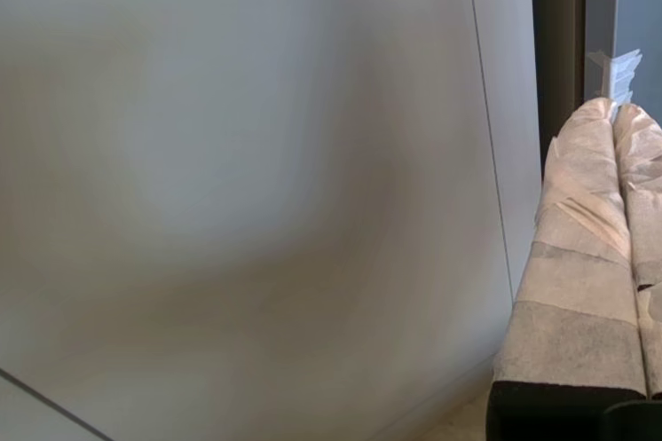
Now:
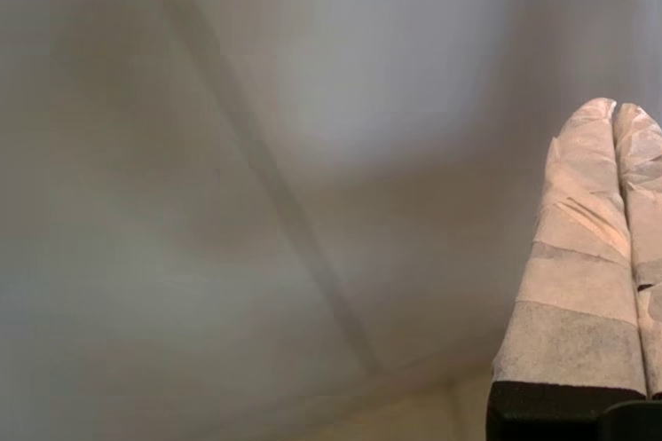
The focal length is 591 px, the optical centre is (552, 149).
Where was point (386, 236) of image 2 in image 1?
[206, 380]
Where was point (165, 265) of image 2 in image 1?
out of view
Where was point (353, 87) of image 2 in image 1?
[99, 234]
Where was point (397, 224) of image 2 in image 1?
[218, 363]
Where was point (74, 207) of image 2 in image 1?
out of view
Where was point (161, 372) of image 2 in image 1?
out of view
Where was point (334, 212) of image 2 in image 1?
[122, 378]
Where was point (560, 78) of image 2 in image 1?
[376, 156]
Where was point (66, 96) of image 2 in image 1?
out of view
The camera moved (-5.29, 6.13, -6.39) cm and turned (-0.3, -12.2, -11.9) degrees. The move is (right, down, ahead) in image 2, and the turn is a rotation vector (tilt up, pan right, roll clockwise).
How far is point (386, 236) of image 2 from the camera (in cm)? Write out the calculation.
Same point in image 1: (206, 380)
Lens distortion: small
Without the rotation = (206, 380) rotated by (0.3, 12.2, 11.9) degrees = (324, 298)
Disparity in x = 324 - 386 = -62 px
Pixels from centre = 324 - 552 = -228 px
Depth = (focal length * move right - pixels from centre * move ahead) / disparity = (591 * (-5.29) - (-228) * (-6.39)) / (-62) = (-3126.39 - 1456.92) / (-62) = -4583.31 / (-62) = 73.9 cm
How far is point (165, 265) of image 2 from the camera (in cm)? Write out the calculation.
Same point in image 1: out of view, so can't triangulate
Estimated depth ~ 63.2 cm
